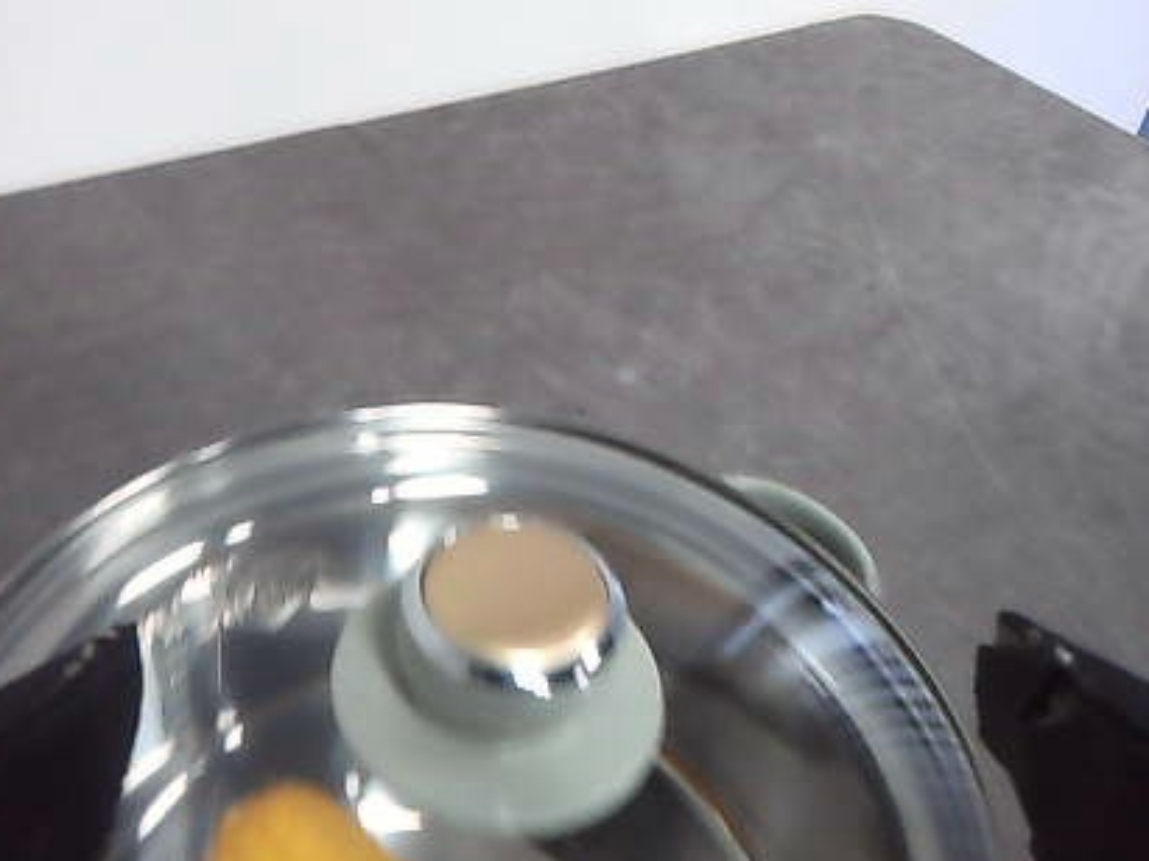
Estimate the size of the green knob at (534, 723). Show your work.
Real size: about 6.3 cm
Endpoints: (409, 574), (609, 812)
Apparent size = sqrt((609 - 409)^2 + (812 - 574)^2) = 311 px
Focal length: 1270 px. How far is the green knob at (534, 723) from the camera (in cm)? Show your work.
Distance from the camera = focal length * real size / apparent size = 1270 * 6.3 / 311 = 25.7 cm
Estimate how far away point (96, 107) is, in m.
0.70
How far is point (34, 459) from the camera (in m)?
0.54
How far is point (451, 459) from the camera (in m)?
0.38
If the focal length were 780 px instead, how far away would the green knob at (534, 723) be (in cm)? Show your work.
Distance from the camera = focal length * real size / apparent size = 780 * 6.3 / 311 = 15.8 cm
